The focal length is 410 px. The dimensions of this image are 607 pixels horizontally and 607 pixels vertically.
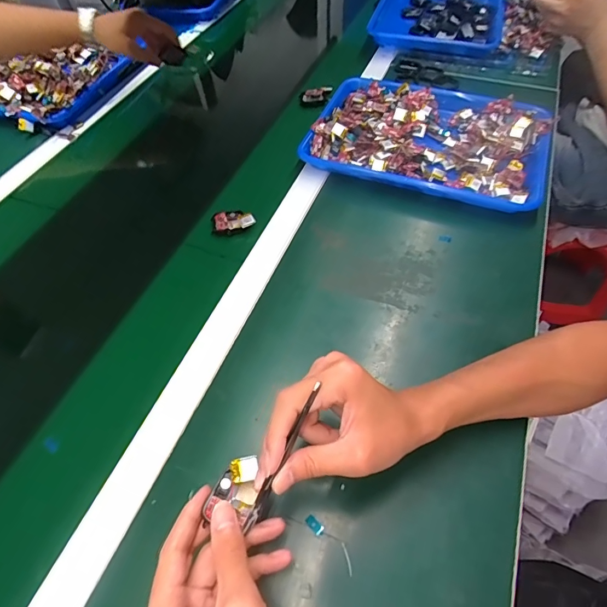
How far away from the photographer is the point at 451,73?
30.05 inches

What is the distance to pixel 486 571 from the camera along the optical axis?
0.33 m

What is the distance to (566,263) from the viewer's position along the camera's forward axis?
1412 mm

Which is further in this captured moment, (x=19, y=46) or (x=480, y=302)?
(x=19, y=46)

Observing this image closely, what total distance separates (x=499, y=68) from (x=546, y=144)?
0.28 meters

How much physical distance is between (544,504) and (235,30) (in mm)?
1346

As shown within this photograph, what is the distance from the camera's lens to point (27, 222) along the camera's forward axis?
62.0cm

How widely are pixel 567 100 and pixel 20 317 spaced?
1380 millimetres

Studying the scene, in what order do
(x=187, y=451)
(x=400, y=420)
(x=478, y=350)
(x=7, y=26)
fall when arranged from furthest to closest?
(x=7, y=26) > (x=478, y=350) > (x=187, y=451) > (x=400, y=420)

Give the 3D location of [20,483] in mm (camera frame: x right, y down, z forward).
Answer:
(-278, 176, 403)

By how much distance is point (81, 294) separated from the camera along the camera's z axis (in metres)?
1.04

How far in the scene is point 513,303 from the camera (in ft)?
1.53

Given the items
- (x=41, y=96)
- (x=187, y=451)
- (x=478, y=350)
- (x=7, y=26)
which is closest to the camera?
(x=187, y=451)

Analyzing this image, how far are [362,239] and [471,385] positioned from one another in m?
0.26

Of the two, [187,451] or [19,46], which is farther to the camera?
[19,46]

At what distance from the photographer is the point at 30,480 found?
16.05 inches

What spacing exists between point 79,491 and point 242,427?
189 mm

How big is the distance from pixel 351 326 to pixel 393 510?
181mm

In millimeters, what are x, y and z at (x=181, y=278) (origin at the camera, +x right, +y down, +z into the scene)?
(-154, -31, 521)

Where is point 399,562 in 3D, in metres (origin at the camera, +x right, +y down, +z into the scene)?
(0.076, 0.205, 0.331)

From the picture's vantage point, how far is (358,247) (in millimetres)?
534

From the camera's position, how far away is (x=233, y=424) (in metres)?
0.40

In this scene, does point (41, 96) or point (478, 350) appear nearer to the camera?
point (478, 350)
